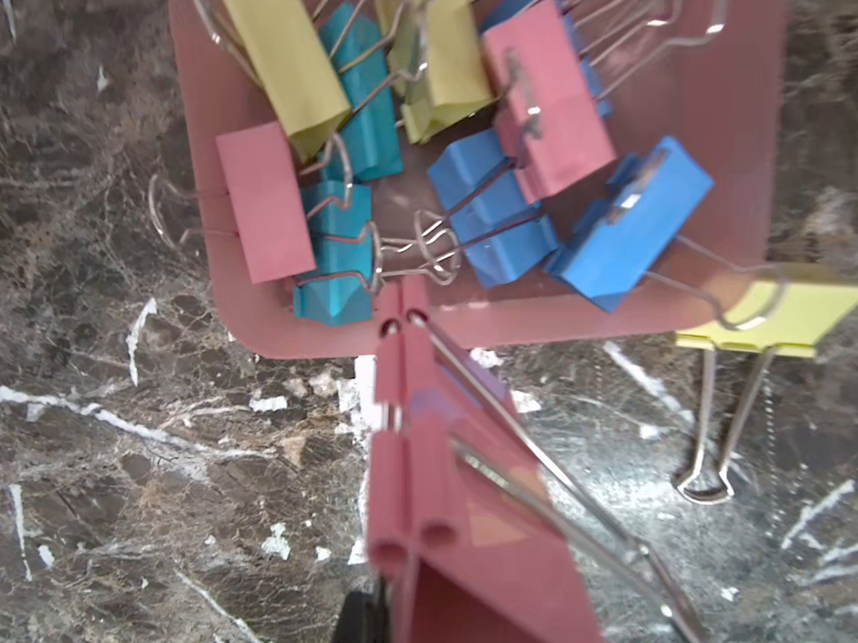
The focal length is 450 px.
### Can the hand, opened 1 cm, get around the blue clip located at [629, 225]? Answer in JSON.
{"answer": false}

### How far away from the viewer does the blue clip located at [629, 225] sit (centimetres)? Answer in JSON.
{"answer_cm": 15.0}

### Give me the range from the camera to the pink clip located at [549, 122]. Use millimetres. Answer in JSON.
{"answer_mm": 141}

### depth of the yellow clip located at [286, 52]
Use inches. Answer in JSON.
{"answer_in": 6.0}

